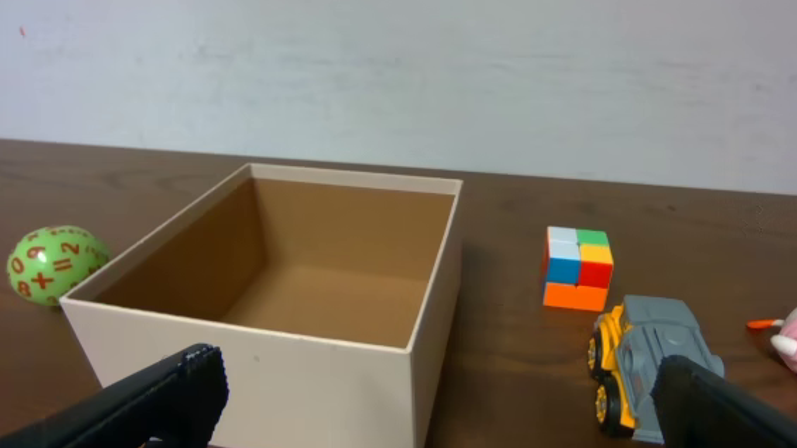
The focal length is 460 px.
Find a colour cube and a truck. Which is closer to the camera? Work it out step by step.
Colour cube: pixel (576, 255), depth ~ 35.8 cm
Truck: pixel (648, 331), depth ~ 25.9 cm
Comparison: 25.9 < 35.8
Closer: truck
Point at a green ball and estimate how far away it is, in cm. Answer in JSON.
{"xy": [59, 254], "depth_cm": 35.0}
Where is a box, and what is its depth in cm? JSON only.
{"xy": [296, 272], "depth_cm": 42.1}
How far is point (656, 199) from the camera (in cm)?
55.3
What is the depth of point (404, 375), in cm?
20.4
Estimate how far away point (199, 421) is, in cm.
8.8
